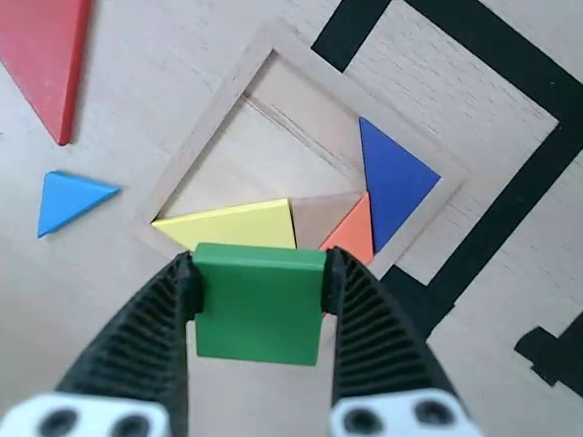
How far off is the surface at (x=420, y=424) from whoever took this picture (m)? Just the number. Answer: 0.075
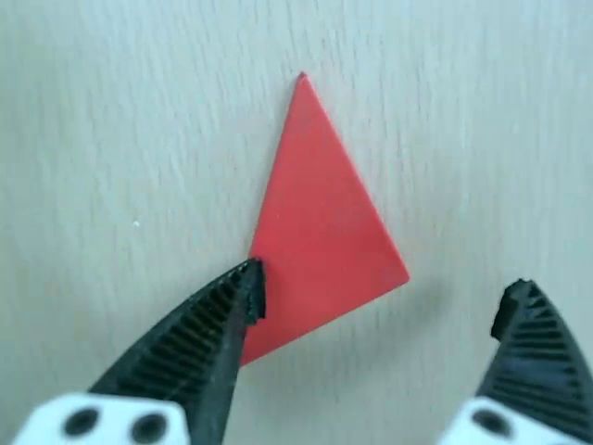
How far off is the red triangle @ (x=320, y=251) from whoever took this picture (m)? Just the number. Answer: 0.129
